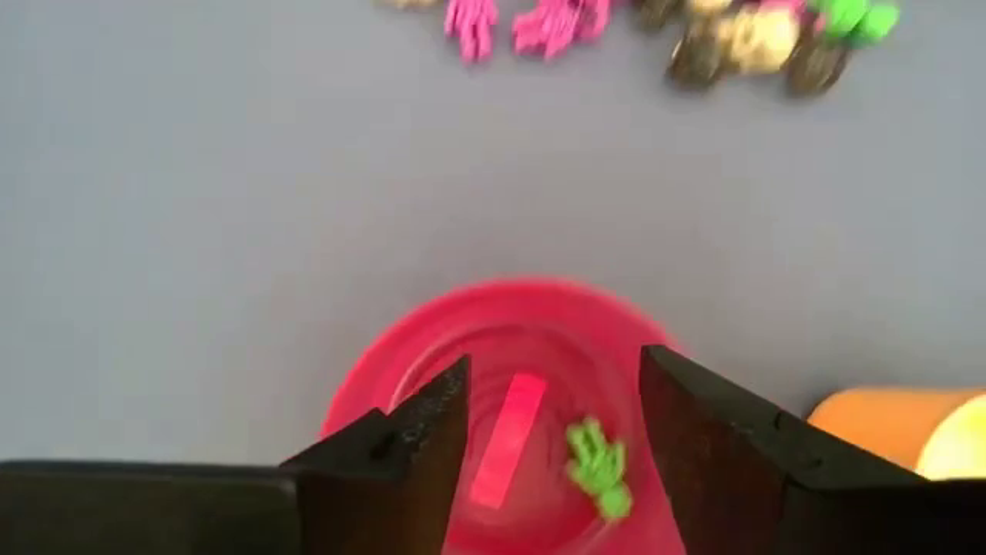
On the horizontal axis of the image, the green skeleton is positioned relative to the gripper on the right.
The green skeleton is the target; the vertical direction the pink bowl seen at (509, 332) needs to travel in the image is down.
